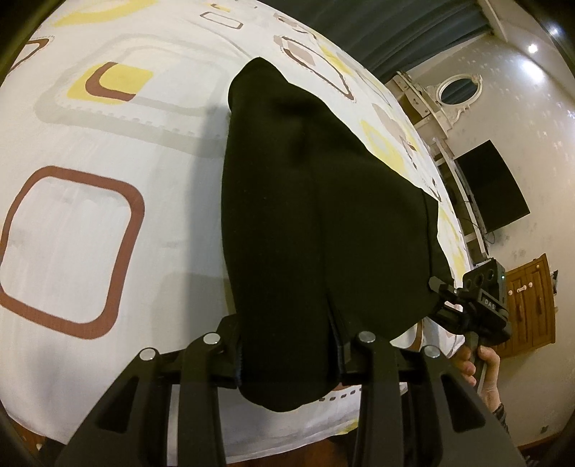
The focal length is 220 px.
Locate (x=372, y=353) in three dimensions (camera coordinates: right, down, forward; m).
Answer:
(0.031, 0.041, 0.069)

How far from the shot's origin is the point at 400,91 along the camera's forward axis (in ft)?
6.40

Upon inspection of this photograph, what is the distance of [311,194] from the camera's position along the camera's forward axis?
12.3 cm

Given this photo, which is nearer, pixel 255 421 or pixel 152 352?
pixel 152 352

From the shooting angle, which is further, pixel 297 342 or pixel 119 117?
pixel 119 117

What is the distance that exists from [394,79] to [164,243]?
317.3 cm

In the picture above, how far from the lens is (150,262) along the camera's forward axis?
0.343ft

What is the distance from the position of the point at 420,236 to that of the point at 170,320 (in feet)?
0.84

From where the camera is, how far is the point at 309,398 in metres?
0.08

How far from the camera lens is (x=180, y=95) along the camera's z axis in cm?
15.5

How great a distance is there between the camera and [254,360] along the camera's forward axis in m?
0.08

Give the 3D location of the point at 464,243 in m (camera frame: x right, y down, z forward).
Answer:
(0.776, 0.011, 0.745)

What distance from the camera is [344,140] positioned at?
17.5 centimetres

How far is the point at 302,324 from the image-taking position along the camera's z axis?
8.8cm

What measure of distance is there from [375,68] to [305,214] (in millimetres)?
3157

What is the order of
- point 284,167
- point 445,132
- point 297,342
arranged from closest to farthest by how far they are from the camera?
point 297,342, point 284,167, point 445,132

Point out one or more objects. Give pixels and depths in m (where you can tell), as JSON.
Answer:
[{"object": "dark screen", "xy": [492, 187]}, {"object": "black pants", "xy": [316, 223]}, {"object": "patterned bedsheet", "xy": [108, 223], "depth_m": 0.095}, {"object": "wooden cabinet", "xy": [532, 302]}]

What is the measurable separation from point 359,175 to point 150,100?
0.656 ft
